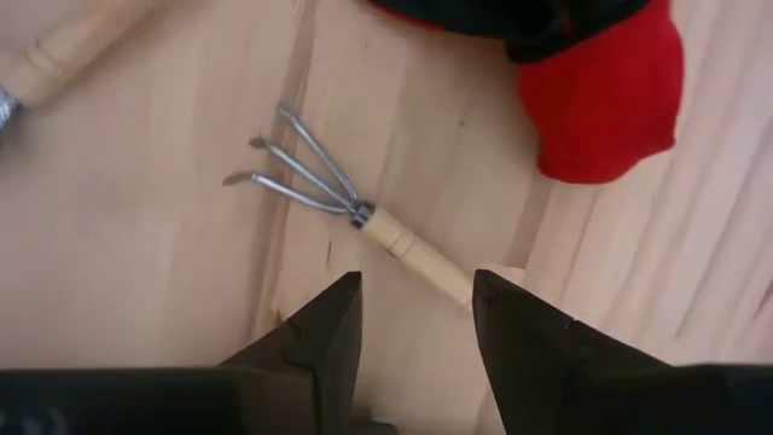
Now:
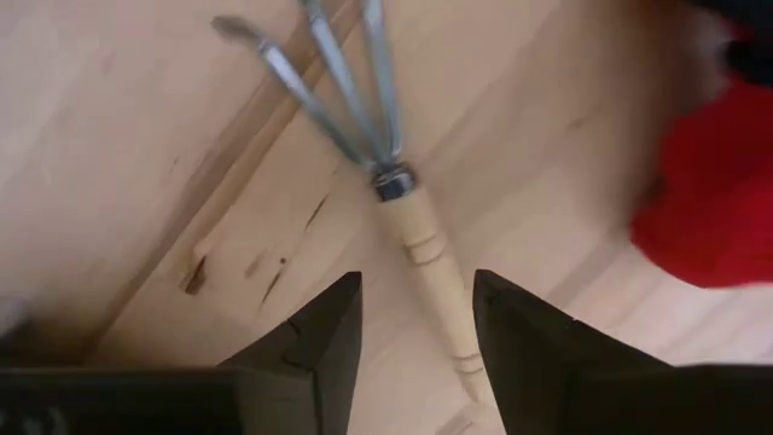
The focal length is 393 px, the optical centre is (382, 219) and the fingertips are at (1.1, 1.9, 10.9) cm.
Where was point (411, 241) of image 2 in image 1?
[389, 244]
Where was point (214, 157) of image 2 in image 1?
[257, 248]
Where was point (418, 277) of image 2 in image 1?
[404, 264]
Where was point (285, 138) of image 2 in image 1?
[290, 219]
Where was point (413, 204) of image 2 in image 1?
[378, 221]
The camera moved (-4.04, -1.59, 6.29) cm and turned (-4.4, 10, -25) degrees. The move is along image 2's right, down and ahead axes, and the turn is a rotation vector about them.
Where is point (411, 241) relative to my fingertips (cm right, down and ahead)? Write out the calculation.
Same point in image 1: (389, 244)
Lens distortion: small
Corrected for the turn = (389, 244) rotated by (4.4, -10, 25) degrees = (317, 201)
Parallax in x = 317 - 411 = -94 px
Pixels from centre = 317 - 382 = -65 px
Depth = (focal length × move right - pixels from centre × move ahead) / parallax = (393 × (-4.04) - (-65) × 6.29) / (-94) = (-1587.72 - (-408.85)) / (-94) = -1178.87 / (-94) = 12.5 cm
Right of the camera = (x - centre x) × depth / focal length = (411 - 382) × 12.5 / 393 = 0.9 cm
Down from the camera = (y - centre y) × depth / focal length = (241 - 219) × 12.5 / 393 = 0.7 cm
Offset = (right, down, depth) - fingertips = (0.9, 0.7, 12.5) - (1.1, 1.9, 10.9) = (-0.2, -1.2, 1.6) cm
Between the fingers? no
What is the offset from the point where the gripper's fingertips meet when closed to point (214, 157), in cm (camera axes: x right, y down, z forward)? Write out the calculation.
Same point in image 1: (257, 248)
Lens distortion: small
Corrected for the turn = (257, 248) rotated by (4.4, -10, 25) degrees = (184, 144)
Parallax in x = 184 - 214 = -30 px
Pixels from centre = 184 - 382 = -198 px
Depth = (focal length × move right - pixels from centre × move ahead) / parallax = (393 × (-4.04) - (-198) × 6.29) / (-30) = (-1587.72 - (-1245.42)) / (-30) = -342.3 / (-30) = 11.4 cm
Right of the camera = (x - centre x) × depth / focal length = (214 - 382) × 11.4 / 393 = -4.9 cm
Down from the camera = (y - centre y) × depth / focal length = (157 - 219) × 11.4 / 393 = -1.8 cm
Offset = (right, down, depth) - fingertips = (-4.9, -1.8, 11.4) - (1.1, 1.9, 10.9) = (-6.0, -3.7, 0.5) cm
Between the fingers? no
